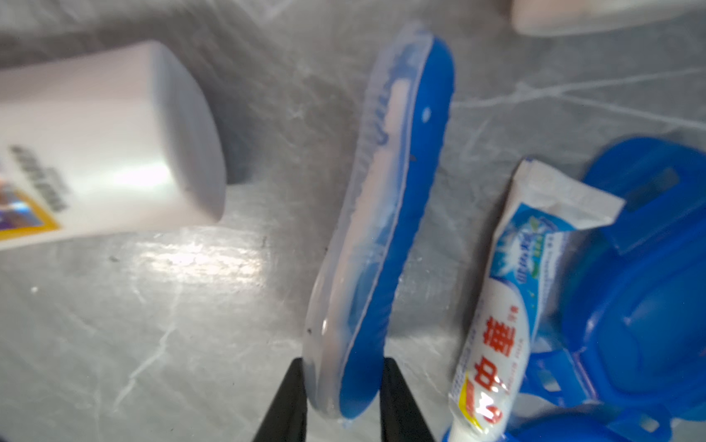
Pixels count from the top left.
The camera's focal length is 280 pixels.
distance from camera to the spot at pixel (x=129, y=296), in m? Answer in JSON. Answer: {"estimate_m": 0.095}
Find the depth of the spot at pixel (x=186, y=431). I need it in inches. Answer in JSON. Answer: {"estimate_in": 4.7}
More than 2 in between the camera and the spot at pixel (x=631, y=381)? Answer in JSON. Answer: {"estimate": true}
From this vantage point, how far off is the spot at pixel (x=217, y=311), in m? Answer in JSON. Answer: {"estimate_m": 0.100}
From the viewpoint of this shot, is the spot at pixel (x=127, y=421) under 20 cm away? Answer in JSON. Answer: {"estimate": true}
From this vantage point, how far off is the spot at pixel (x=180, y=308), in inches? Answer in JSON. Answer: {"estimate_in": 3.9}
